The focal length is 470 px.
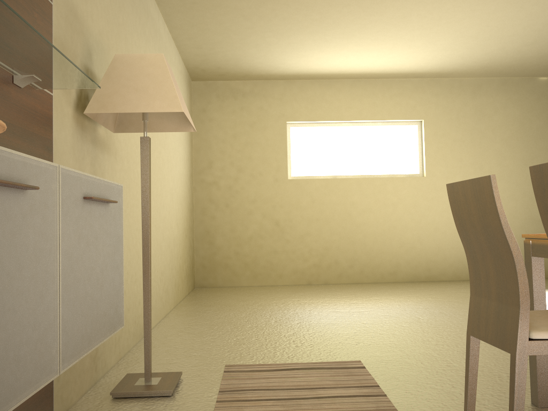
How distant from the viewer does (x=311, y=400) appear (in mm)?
2316

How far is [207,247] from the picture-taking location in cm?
681

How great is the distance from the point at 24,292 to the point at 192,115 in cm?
603

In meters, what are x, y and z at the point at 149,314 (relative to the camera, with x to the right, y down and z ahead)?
(-0.67, 0.59, 2.56)

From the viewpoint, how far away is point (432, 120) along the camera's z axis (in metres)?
7.01

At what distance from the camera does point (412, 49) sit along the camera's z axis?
230 inches

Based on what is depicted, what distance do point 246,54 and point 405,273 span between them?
12.4 ft

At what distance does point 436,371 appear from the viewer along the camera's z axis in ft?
8.97

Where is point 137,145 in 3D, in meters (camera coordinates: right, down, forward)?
(-1.06, -0.47, 3.69)

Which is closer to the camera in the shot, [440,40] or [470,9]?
[470,9]

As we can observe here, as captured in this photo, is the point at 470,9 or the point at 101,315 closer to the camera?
the point at 101,315

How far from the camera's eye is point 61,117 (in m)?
2.25

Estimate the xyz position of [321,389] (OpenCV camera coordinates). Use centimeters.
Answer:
(25, 96, 247)

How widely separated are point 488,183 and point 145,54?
1.81 metres

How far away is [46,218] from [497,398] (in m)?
2.17

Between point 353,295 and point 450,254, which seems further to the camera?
point 450,254

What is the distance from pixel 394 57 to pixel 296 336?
13.3 feet

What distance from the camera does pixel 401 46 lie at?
5.74 meters

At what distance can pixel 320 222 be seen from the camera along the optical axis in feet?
22.6

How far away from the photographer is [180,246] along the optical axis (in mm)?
5606

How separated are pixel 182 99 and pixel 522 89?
6.20 m

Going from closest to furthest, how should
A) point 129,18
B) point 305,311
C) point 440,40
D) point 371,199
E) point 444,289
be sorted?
point 129,18 < point 305,311 < point 440,40 < point 444,289 < point 371,199

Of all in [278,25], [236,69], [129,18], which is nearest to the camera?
[129,18]
